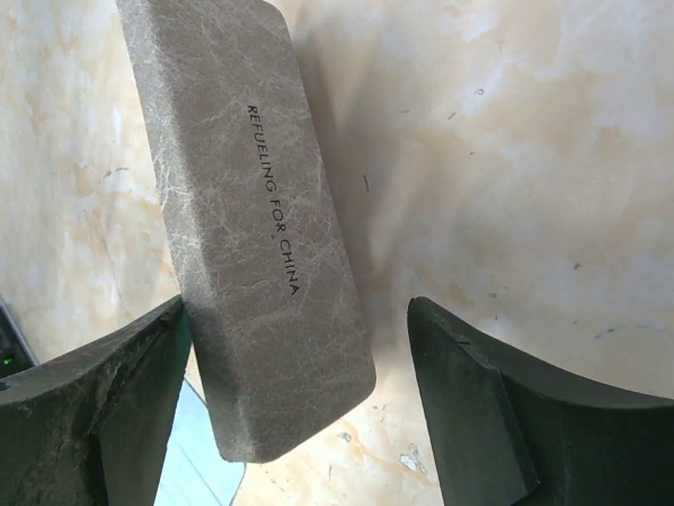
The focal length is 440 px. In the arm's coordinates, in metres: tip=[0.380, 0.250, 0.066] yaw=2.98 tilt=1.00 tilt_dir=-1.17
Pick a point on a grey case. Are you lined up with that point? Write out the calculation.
Grey case: pixel (282, 346)
Where the gripper would land if lowered straight down: (302, 302)
Gap right in the picture ≈ 0.003 m
Gap up in the picture ≈ -0.012 m
Picture right, in the arm's axes = (cos(yaw), sin(yaw)) = (cos(2.98), sin(2.98)) = (-0.987, 0.161)
Picture up, in the arm's axes = (-sin(yaw), cos(yaw)) = (-0.161, -0.987)
Move = gap right × picture right + gap up × picture up = 0.003 × (-0.987, 0.161) + (-0.012) × (-0.161, -0.987) = (-0.001, 0.012) m
Target = tip + move = (0.380, 0.250) + (-0.001, 0.012) = (0.379, 0.262) m
Distance to move = √((-0.001)² + 0.012²) = 0.012 m
Lined up (within 0.02 m)? 0.012 < 0.02, so yes
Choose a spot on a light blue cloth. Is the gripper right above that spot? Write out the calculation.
Light blue cloth: pixel (198, 480)
Where the gripper would land if lowered straight down: (302, 302)
Gap right in the picture ≈ -0.141 m
Gap up in the picture ≈ -0.153 m
Picture right, in the arm's axes = (cos(yaw), sin(yaw)) = (cos(2.98), sin(2.98)) = (-0.987, 0.161)
Picture up, in the arm's axes = (-sin(yaw), cos(yaw)) = (-0.161, -0.987)
Move = gap right × picture right + gap up × picture up = -0.141 × (-0.987, 0.161) + (-0.153) × (-0.161, -0.987) = (0.164, 0.128) m
Target = tip + move = (0.380, 0.250) + (0.164, 0.128) = (0.544, 0.378) m
Distance to move = √(0.164² + 0.128²) = 0.208 m
Lined up (within 0.02 m)? 0.208 ≥ 0.02, so no
